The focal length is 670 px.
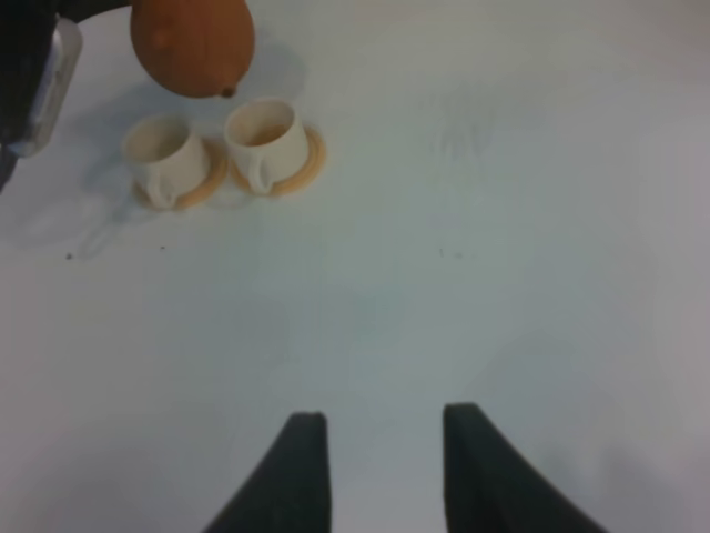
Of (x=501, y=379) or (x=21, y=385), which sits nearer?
(x=501, y=379)

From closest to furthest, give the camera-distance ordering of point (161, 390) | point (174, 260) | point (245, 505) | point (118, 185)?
point (245, 505), point (161, 390), point (174, 260), point (118, 185)

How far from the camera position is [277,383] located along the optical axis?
1.306 feet

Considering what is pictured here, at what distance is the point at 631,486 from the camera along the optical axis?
1.088 feet

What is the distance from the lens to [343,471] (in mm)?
358

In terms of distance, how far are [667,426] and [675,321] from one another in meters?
0.068

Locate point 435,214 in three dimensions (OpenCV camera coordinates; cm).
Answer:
(5.8, -3.9, 46.5)

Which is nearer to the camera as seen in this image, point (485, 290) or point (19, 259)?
point (485, 290)

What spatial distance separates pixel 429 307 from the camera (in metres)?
0.417

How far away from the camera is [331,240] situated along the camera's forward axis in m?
0.465

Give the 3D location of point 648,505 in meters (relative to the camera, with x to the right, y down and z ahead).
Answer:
(0.142, 0.113, 0.325)

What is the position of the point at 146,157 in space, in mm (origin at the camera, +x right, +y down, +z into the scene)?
(-155, -85, 506)

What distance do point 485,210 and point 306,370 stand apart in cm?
16.7

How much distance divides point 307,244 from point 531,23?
30.1cm

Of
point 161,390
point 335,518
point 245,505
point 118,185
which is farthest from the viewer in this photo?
point 118,185

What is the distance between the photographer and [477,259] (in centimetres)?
43.5

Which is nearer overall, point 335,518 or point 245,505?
point 245,505

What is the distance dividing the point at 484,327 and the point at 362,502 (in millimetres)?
126

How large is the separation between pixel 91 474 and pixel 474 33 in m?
0.465

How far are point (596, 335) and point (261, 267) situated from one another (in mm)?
219

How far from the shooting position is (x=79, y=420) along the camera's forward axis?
0.403 metres

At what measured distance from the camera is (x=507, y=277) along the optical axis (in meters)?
0.423

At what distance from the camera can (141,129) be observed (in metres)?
0.504
